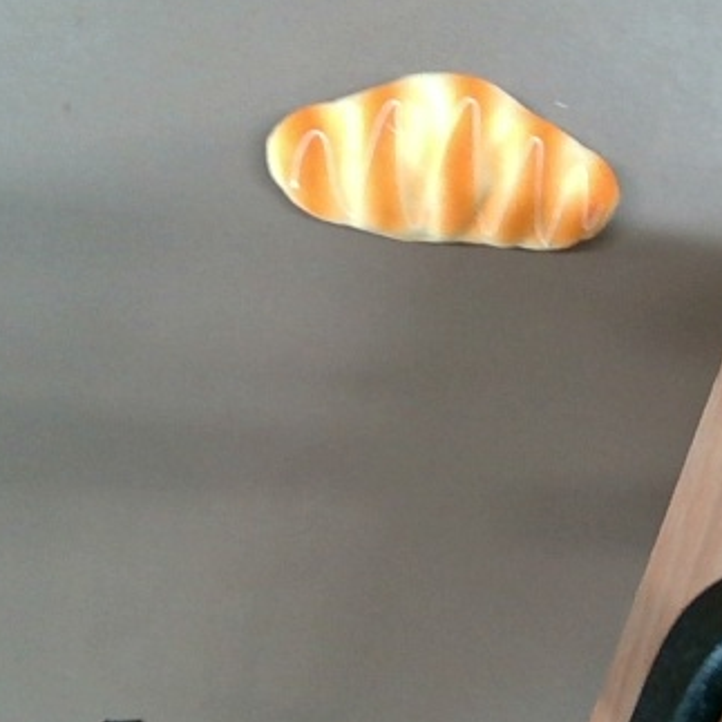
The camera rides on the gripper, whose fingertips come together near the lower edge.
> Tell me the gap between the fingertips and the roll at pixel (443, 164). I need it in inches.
8.2
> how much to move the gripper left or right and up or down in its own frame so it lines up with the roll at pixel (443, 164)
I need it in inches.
right by 0.3; up by 4.6
